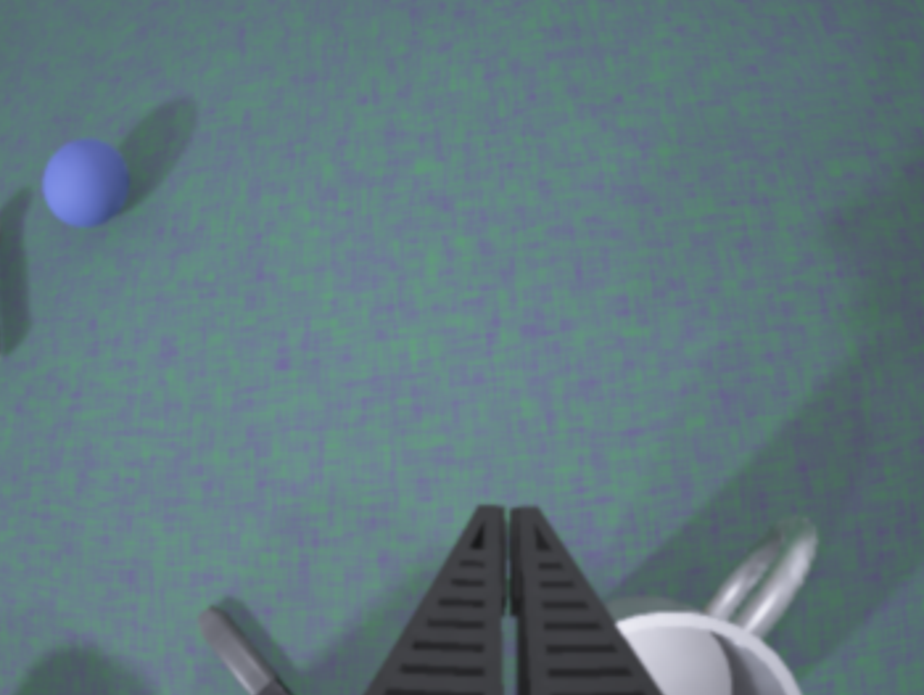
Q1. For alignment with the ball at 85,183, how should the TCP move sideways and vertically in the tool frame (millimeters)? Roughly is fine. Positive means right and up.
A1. (-183, 8)

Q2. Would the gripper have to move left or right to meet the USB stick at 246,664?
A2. left

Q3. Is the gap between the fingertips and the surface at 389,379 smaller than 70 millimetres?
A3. No

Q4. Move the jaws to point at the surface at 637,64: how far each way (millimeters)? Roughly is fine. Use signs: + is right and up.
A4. (63, 51)

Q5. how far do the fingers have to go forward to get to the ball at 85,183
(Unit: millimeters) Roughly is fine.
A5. 173

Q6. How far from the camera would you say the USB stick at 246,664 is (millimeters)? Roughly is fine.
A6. 238

